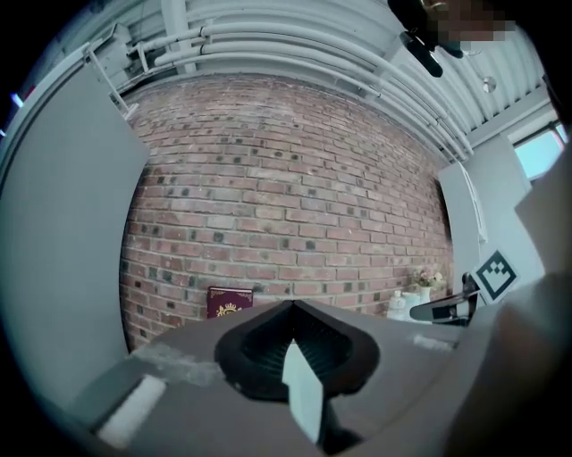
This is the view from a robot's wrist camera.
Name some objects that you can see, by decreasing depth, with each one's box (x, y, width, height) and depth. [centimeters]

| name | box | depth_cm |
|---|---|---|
| clear plastic bottle | [387, 290, 19, 30] | 44.7 |
| maroon book | [206, 287, 47, 32] | 39.1 |

